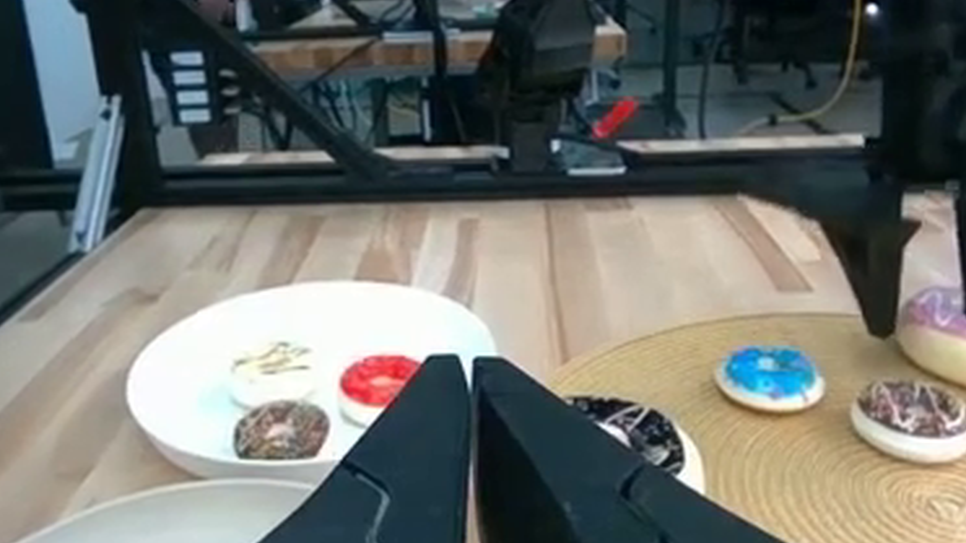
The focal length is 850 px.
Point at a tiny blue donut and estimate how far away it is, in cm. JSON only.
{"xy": [772, 380], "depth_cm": 41.5}
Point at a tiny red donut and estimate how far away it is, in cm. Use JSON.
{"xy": [380, 375], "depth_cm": 43.5}
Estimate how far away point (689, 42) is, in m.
4.024
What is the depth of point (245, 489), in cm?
33.4
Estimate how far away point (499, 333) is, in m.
0.514
